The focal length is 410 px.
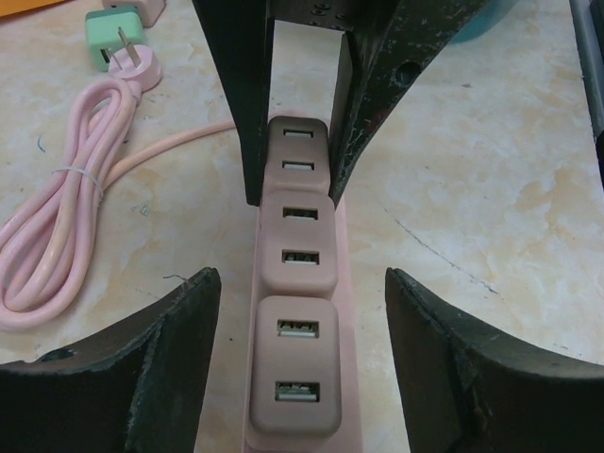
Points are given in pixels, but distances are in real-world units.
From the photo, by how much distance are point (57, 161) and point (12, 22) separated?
7.94 inches

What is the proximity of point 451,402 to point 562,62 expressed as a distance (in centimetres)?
33.7

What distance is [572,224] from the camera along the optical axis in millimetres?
233

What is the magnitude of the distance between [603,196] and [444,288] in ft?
0.41

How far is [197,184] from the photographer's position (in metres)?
0.25

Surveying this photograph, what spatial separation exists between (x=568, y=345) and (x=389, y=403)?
0.304 ft

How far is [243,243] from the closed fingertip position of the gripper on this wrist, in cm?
8.6

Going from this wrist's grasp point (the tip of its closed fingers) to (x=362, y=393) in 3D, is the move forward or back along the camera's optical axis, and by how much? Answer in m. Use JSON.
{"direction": "forward", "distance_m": 0.034}

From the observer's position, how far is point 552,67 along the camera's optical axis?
1.039 ft

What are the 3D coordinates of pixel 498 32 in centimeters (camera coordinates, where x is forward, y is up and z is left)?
(34.5, 16.6, -16.8)

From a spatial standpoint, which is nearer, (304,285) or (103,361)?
(103,361)

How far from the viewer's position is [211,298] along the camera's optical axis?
0.14m

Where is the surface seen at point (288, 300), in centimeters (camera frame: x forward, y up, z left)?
(12.5, -2.3, 0.4)

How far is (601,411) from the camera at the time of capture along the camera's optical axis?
4.7 centimetres

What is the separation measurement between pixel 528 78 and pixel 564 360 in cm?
30.0

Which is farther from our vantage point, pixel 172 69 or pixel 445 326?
pixel 172 69

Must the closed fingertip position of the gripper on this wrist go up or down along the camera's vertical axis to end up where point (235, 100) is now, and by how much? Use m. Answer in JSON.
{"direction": "up", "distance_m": 0.061}

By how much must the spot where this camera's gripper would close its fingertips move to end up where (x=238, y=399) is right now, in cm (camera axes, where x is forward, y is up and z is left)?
(3.3, -5.8, 2.8)

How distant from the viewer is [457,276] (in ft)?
0.71

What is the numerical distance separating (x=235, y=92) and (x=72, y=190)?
139 mm

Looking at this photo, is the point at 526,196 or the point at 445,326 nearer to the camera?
the point at 445,326

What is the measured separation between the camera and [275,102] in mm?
297

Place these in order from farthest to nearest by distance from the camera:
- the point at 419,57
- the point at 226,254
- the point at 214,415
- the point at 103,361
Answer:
1. the point at 226,254
2. the point at 214,415
3. the point at 419,57
4. the point at 103,361

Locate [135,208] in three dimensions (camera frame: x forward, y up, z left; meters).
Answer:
(0.243, 0.011, 0.100)

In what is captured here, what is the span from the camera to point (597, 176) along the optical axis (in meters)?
0.25

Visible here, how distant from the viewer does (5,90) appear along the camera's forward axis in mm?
310

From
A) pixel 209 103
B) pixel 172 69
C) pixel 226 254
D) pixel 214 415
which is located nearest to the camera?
pixel 214 415
